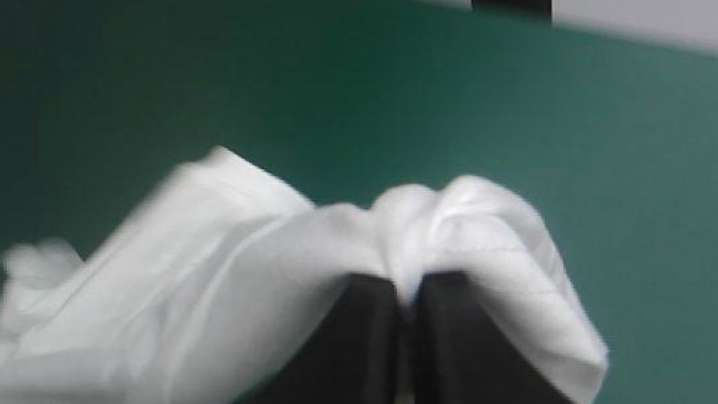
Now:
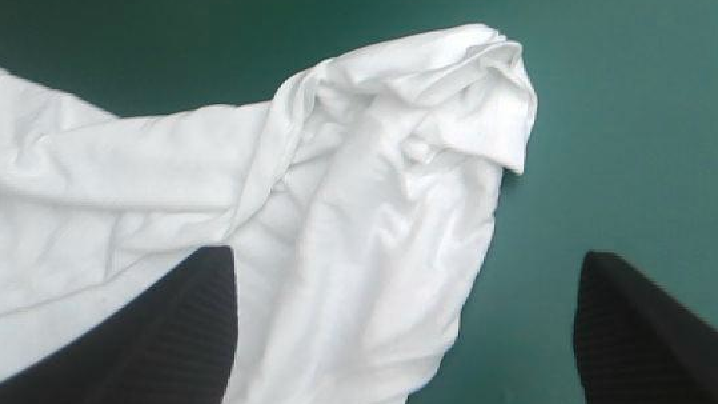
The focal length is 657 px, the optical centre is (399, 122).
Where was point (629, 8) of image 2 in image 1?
[579, 160]
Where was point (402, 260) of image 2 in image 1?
hidden
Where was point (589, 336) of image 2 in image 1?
on the gripper
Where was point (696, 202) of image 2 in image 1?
[652, 305]
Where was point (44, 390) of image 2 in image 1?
on the gripper
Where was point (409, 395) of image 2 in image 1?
out of view
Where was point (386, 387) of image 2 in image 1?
out of view
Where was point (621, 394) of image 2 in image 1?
on the gripper
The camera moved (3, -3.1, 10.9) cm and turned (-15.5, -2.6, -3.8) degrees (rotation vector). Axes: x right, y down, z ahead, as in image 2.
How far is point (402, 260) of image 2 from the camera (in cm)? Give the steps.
In image 1: hidden, so can't triangulate
Depth ≈ 34.4 cm
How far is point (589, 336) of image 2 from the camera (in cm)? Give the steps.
In image 1: it moves with the camera, so can't triangulate
Depth ≈ 11.4 cm
